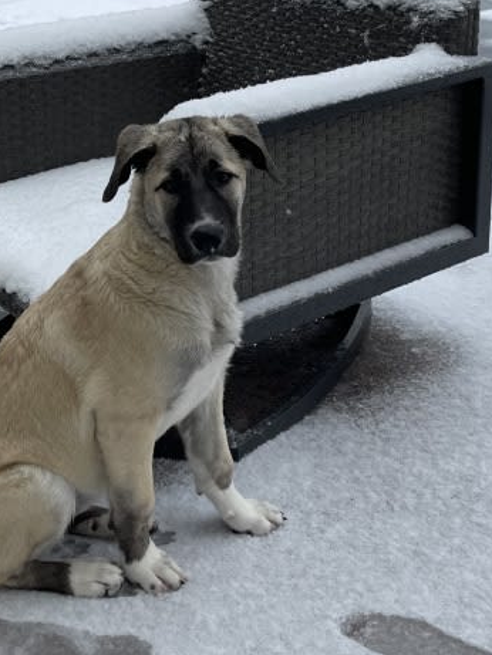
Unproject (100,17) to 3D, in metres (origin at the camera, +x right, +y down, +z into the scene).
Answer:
(-0.54, -1.16, 4.12)

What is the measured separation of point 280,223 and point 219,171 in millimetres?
737

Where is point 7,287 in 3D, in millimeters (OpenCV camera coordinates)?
(-666, -112, 3136)

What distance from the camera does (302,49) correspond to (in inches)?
151

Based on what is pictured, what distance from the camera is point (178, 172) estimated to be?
7.56 ft

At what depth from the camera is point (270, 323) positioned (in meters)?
3.06

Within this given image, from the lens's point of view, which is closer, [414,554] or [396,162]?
[414,554]

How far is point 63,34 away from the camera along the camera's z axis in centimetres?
391

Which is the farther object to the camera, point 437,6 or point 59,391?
point 437,6

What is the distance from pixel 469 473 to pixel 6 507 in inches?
52.2

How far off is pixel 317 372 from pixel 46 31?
1531mm

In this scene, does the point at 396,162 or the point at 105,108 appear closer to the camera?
the point at 396,162

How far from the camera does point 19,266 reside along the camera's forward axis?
3.16 meters

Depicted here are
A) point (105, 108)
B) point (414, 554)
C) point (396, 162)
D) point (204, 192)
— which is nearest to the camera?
point (204, 192)

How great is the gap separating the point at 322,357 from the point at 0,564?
60.1 inches

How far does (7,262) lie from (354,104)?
1.07 meters

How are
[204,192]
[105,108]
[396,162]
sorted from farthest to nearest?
[105,108] > [396,162] > [204,192]

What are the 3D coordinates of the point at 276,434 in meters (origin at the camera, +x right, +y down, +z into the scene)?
(0.09, 0.30, 3.31)

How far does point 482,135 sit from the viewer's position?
3.47 meters

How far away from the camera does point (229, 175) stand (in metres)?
2.35

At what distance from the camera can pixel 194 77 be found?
14.0 ft

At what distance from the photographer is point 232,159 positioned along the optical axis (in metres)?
2.38

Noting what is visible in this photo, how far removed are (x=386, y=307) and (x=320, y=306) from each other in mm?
1054
